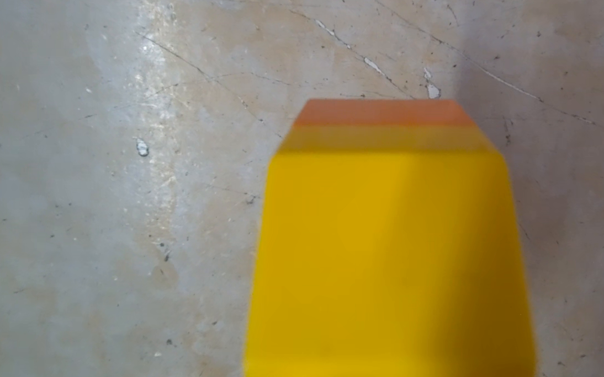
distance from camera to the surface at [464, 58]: 16.4 centimetres
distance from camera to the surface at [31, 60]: 18.5 centimetres
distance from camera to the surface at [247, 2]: 16.5 centimetres
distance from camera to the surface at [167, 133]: 19.2 centimetres
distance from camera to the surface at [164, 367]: 24.3 centimetres
